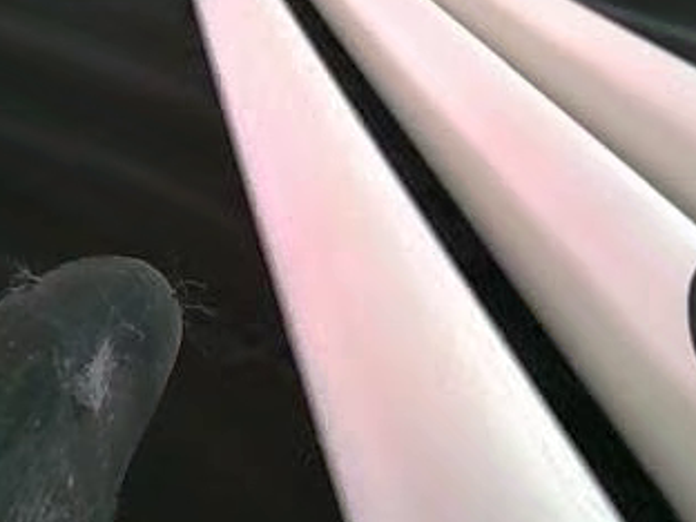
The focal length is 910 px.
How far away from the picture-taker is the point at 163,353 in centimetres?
9.6

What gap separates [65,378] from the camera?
2.91 inches

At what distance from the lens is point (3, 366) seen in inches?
2.76

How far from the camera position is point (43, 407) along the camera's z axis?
7.0 cm

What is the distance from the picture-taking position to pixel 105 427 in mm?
81

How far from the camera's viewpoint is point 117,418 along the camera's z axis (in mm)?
83

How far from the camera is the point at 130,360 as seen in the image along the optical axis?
0.086m

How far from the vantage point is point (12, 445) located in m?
0.066
